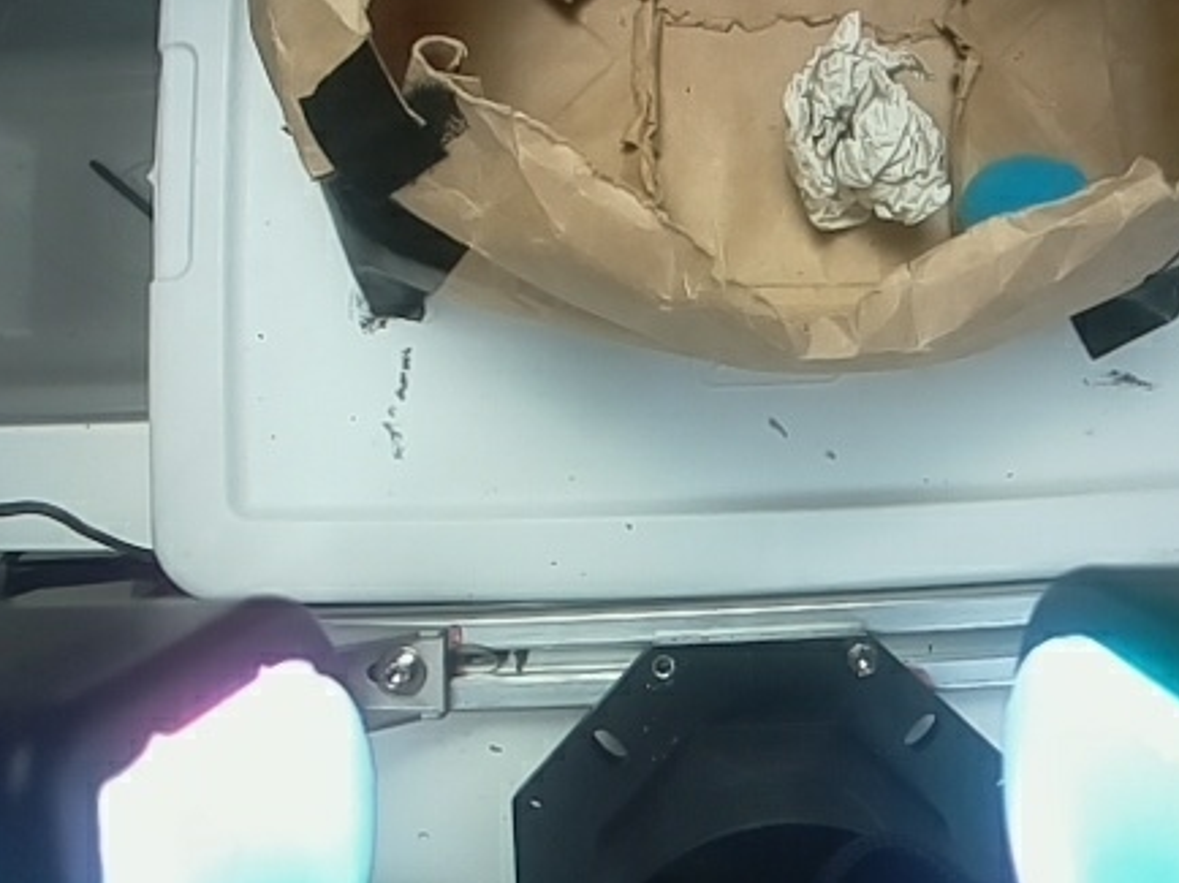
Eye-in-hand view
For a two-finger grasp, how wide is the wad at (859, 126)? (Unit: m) 0.042 metres
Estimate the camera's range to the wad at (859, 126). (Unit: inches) Roughly 10.5 inches.
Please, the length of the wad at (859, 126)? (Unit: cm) Roughly 6.0 centimetres.
